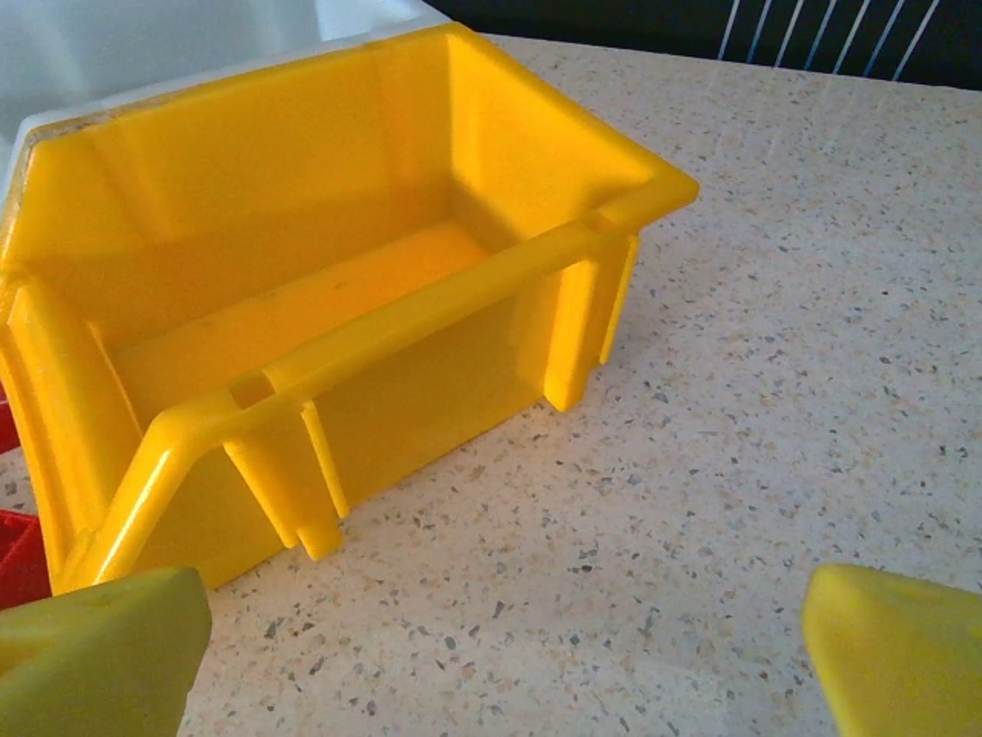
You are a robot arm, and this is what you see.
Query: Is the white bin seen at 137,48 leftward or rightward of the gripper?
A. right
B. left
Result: B.
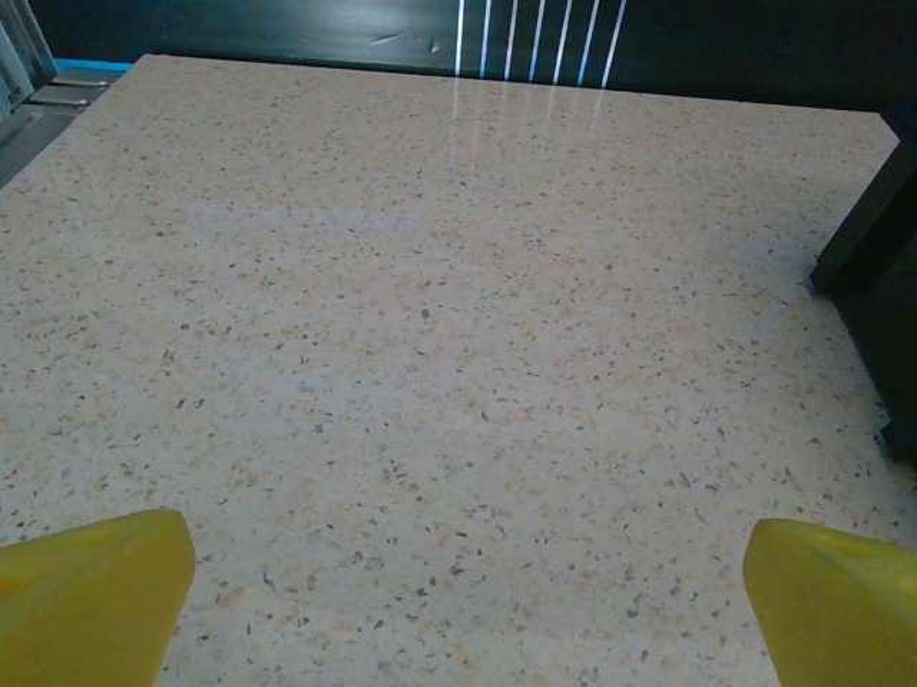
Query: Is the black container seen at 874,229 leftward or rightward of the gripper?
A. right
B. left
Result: A.
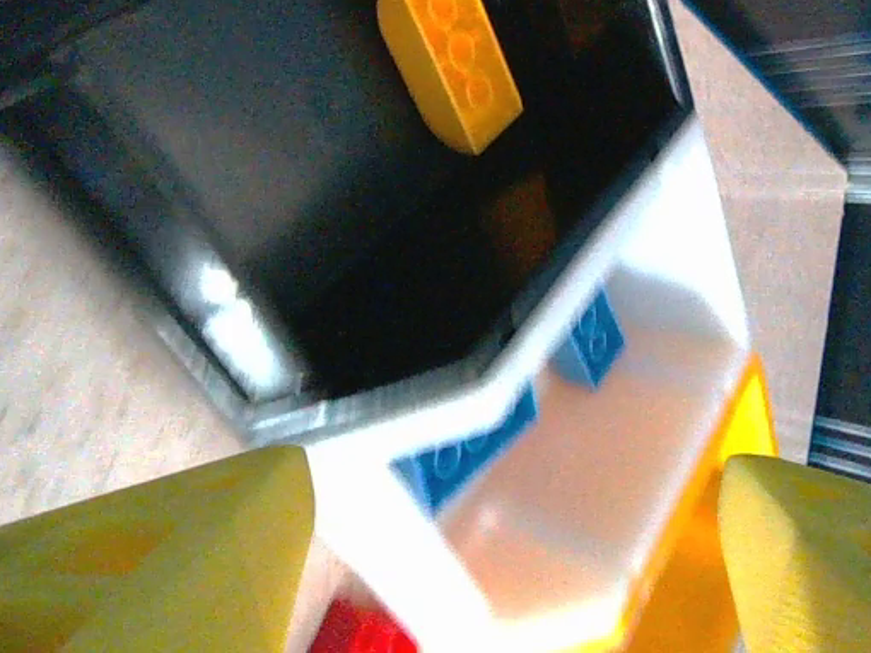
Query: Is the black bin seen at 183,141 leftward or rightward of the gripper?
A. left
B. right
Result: A.
